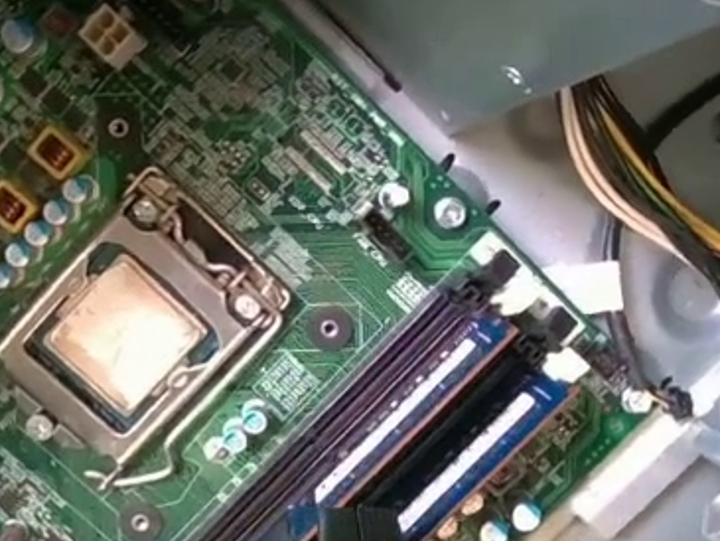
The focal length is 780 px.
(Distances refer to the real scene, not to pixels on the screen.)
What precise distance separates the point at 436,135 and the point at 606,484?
110 millimetres

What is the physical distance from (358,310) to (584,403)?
67mm

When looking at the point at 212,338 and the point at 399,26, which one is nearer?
the point at 399,26

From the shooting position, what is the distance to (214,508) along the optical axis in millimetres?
209

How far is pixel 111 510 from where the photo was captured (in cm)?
20.6

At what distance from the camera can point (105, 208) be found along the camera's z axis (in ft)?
0.647

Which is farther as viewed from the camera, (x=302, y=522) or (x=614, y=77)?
(x=614, y=77)

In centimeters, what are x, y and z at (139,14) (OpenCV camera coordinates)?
(-5.5, -6.4, 19.5)

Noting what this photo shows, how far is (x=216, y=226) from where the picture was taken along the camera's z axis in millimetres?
199

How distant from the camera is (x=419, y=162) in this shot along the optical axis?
0.675 feet

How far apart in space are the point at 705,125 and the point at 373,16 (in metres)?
0.101

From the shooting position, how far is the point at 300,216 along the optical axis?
204mm

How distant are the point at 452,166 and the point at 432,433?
0.072m

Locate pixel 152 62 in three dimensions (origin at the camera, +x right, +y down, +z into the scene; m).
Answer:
(-0.053, -0.053, 0.197)

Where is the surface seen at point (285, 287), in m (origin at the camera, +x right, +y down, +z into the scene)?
(-0.020, 0.005, 0.204)

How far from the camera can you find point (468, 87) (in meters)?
0.166

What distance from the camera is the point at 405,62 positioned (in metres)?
0.189

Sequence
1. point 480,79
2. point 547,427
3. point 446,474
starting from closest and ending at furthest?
point 480,79
point 446,474
point 547,427

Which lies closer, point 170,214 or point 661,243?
point 170,214

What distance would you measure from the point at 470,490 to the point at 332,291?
0.061 meters

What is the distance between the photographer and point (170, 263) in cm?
19.7

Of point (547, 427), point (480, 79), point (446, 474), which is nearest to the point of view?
point (480, 79)

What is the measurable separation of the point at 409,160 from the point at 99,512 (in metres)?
0.126
